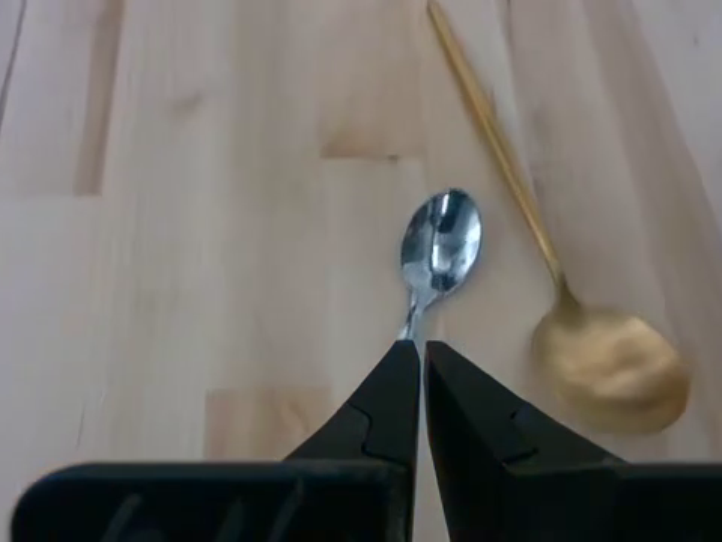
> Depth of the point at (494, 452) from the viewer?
~61 millimeters
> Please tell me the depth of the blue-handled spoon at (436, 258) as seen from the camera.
~181 millimeters
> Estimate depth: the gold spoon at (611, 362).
~161 millimeters
